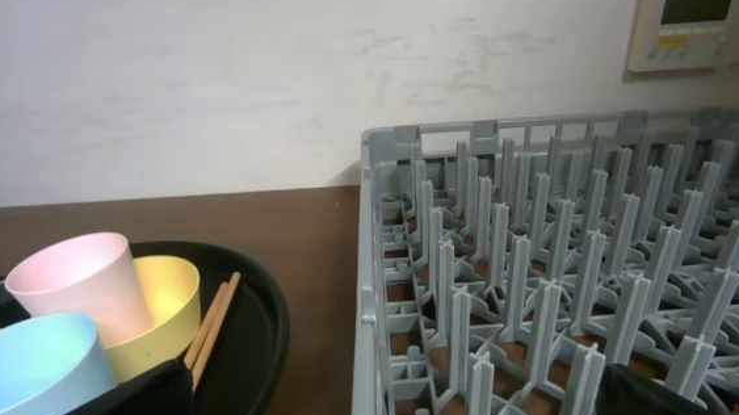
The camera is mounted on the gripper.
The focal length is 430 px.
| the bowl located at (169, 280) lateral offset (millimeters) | left by 195 |
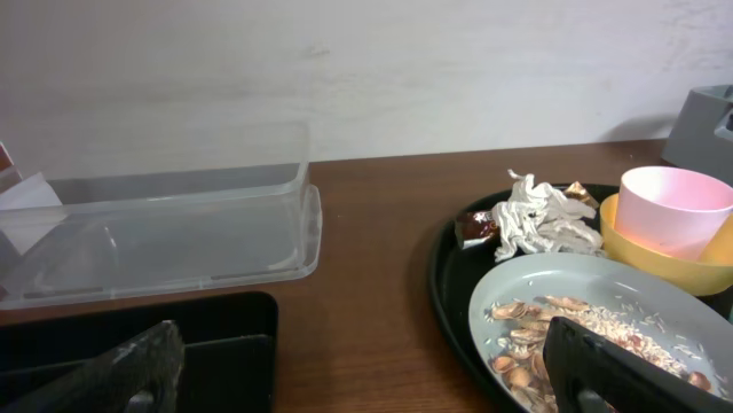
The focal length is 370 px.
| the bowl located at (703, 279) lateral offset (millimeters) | right by 276 |
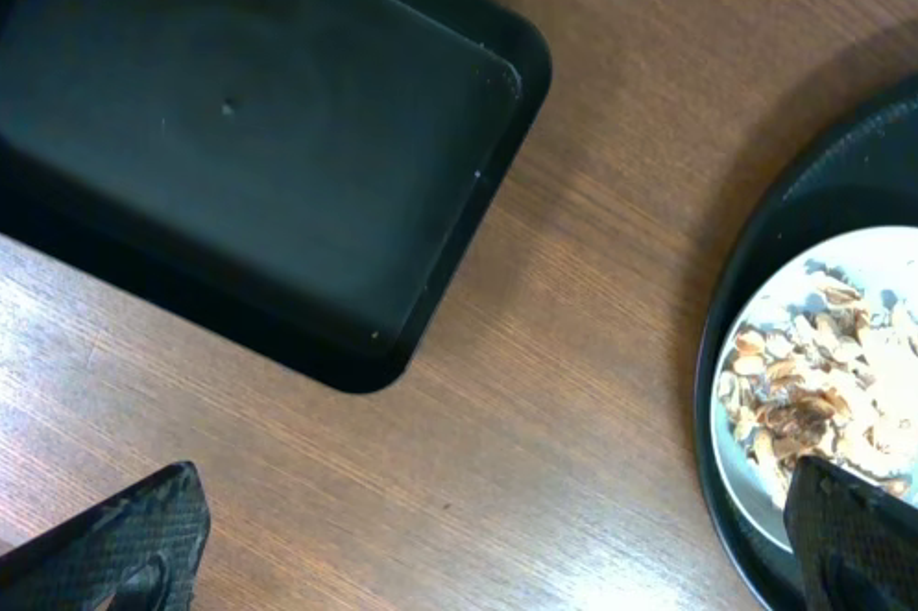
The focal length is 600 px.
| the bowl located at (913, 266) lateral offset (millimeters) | right by 224 |
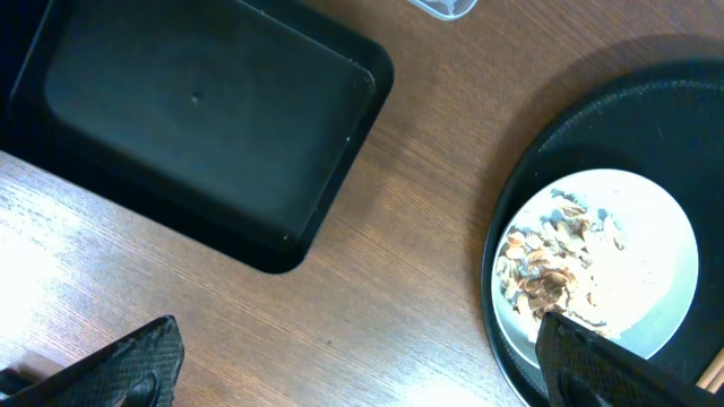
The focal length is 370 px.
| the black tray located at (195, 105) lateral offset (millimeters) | left by 134 |
